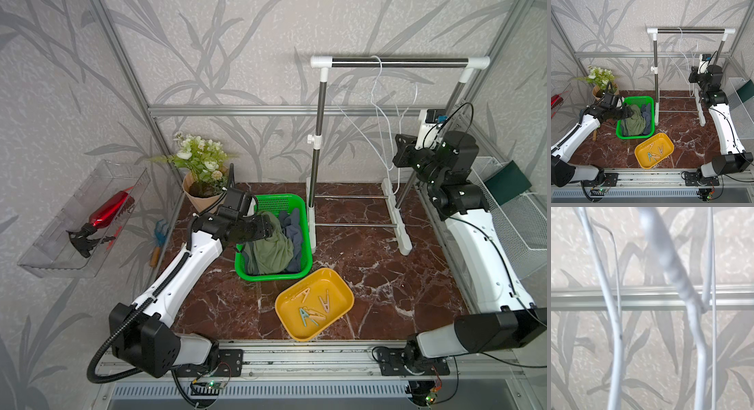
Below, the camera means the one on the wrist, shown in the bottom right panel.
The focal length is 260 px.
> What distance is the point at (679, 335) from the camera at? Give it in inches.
19.5in
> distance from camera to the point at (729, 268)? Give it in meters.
0.398m
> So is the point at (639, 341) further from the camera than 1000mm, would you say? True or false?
false
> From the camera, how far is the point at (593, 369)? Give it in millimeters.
623mm
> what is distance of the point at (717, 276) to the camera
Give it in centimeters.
41.1cm
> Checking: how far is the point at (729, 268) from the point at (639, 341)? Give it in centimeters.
23.4cm
